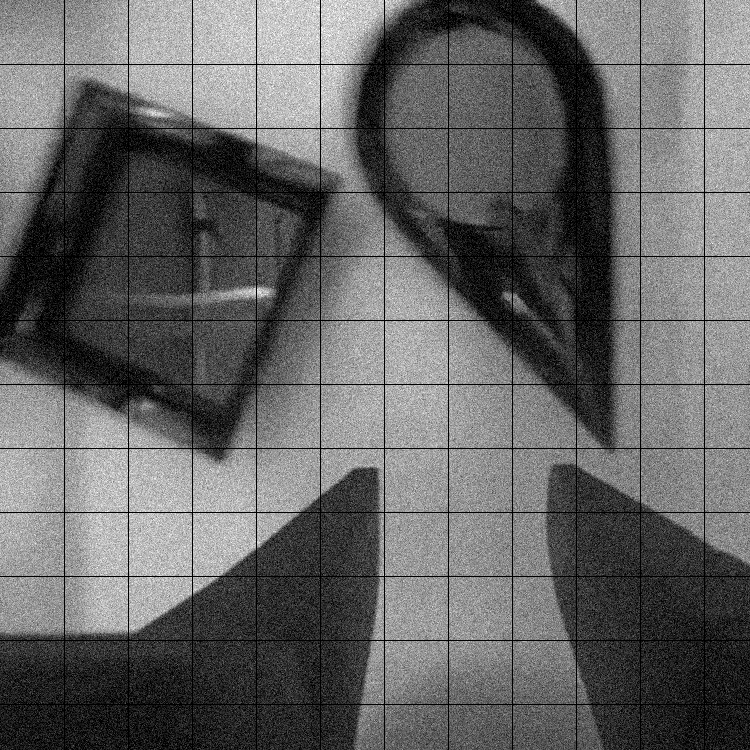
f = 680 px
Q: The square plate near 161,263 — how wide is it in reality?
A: 58mm
